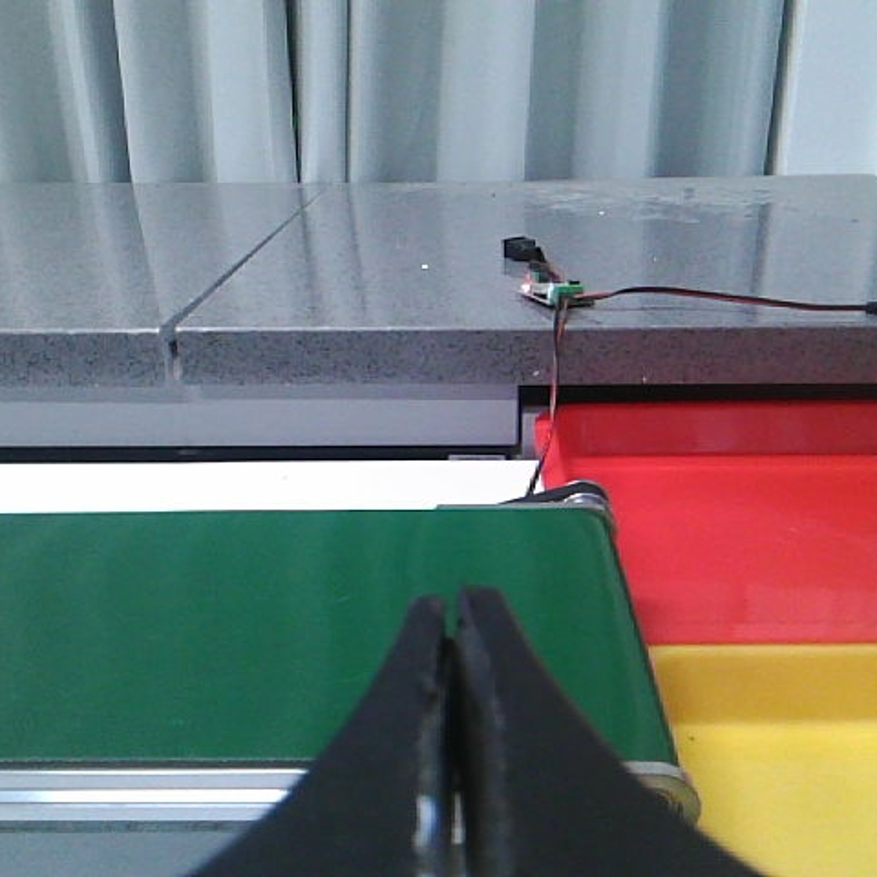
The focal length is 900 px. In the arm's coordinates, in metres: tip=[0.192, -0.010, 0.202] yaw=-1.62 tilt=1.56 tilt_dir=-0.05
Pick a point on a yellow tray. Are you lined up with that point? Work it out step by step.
Yellow tray: at (835, 759)
Spot straight below the gripper: below the image
Error right in the image ~ 0.144 m
Error up in the image ~ 0.183 m
Image right, in the arm's axes = (cos(yaw), sin(yaw)) = (cos(-1.62), sin(-1.62)) = (-0.049, -0.999)
Image up, in the arm's axes = (-sin(yaw), cos(yaw)) = (0.999, -0.049)
Move = error right * image right + error up * image up = 0.144 * (-0.049, -0.999) + 0.183 * (0.999, -0.049) = (0.176, -0.153) m
New position = tip + move = (0.192, -0.010) + (0.176, -0.153) = (0.368, -0.163) m
Distance to move = sqrt(0.176**2 + (-0.153)**2) = 0.233 m
Lined up (within 0.02 m)? 0.233 >= 0.02, so no
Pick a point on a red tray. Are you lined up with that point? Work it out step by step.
Red tray: at (782, 521)
Spot straight below the gripper: below the image
Error right in the image ~ 0.185 m
Error up in the image ~ 0.368 m
Image right, in the arm's axes = (cos(yaw), sin(yaw)) = (cos(-1.62), sin(-1.62)) = (-0.049, -0.999)
Image up, in the arm's axes = (-sin(yaw), cos(yaw)) = (0.999, -0.049)
Move = error right * image right + error up * image up = 0.185 * (-0.049, -0.999) + 0.368 * (0.999, -0.049) = (0.359, -0.203) m
New position = tip + move = (0.192, -0.010) + (0.359, -0.203) = (0.551, -0.213) m
Distance to move = sqrt(0.359**2 + (-0.203)**2) = 0.412 m
Lined up (within 0.02 m)? 0.412 >= 0.02, so no
